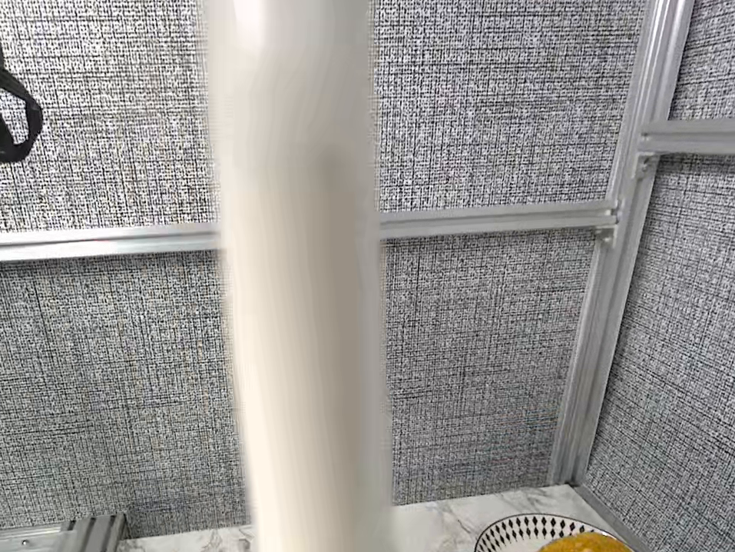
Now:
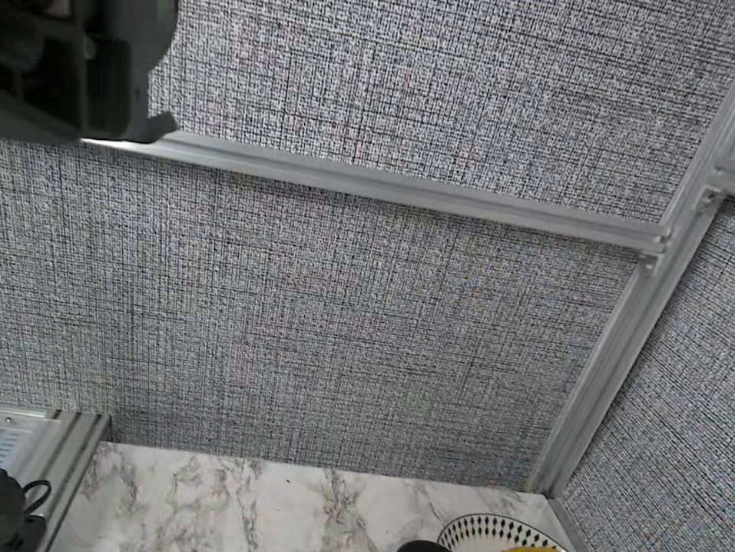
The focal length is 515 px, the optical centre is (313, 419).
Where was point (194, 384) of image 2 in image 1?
[200, 461]
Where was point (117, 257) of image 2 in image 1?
[104, 358]
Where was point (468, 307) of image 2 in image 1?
[447, 320]
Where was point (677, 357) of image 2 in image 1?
[658, 316]
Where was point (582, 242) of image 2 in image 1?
[538, 233]
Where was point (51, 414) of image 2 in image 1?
[65, 527]
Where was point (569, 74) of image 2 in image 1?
[486, 88]
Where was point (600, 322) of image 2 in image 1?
[576, 303]
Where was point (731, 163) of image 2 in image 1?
[655, 126]
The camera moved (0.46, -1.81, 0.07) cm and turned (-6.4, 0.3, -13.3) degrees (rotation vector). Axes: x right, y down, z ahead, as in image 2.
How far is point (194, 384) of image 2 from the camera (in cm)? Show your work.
Match in image 1: (200, 461)
Lens distortion: small
Without the rotation = (200, 461) rotated by (6.4, -0.3, 13.3) degrees = (197, 376)
Parallax in y = 376 - 384 = -8 px, too small to triangulate
Depth by eye ≈ 78.0 cm
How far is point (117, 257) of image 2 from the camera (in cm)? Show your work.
Match in image 1: (104, 358)
Lens distortion: small, but non-square pixels can throw off triangulation
Depth by eye ≈ 68.0 cm
